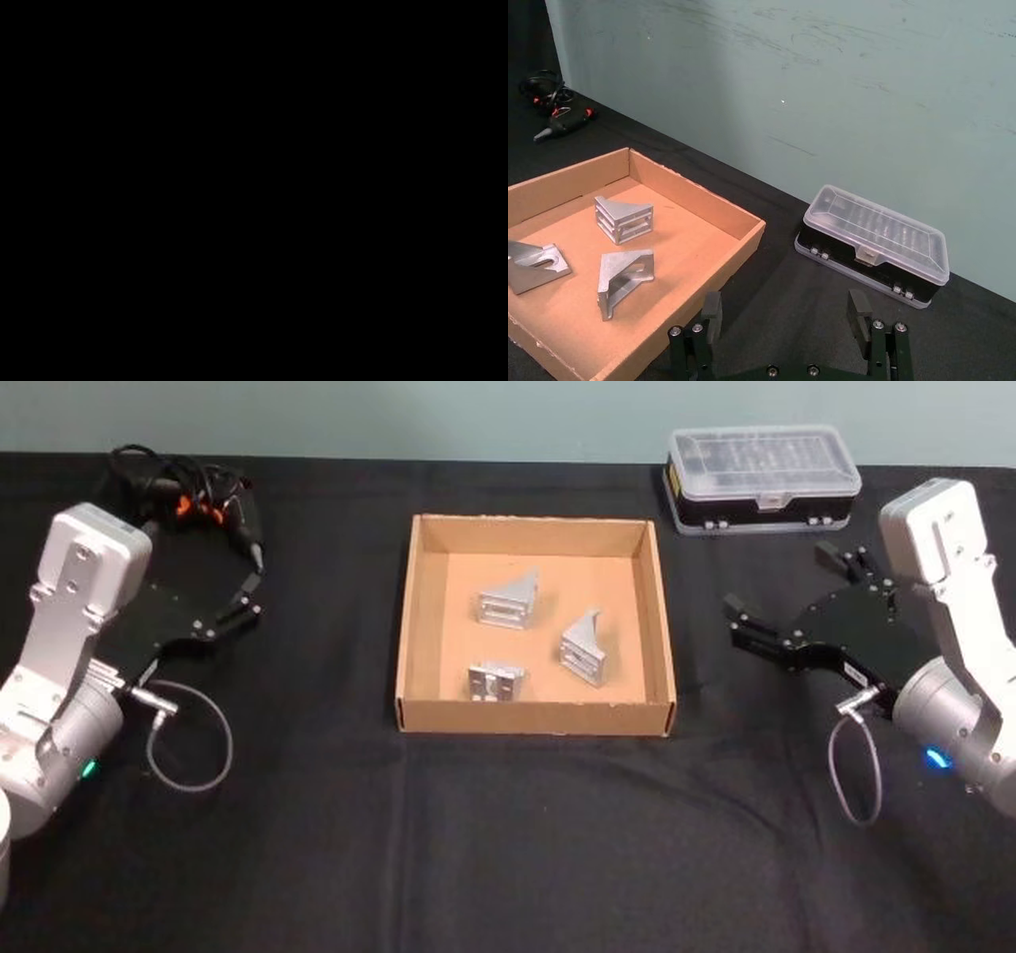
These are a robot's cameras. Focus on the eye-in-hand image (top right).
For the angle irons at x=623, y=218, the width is 6 centimetres.
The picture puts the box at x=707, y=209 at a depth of 36 centimetres.
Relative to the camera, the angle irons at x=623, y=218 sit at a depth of 30 centimetres.
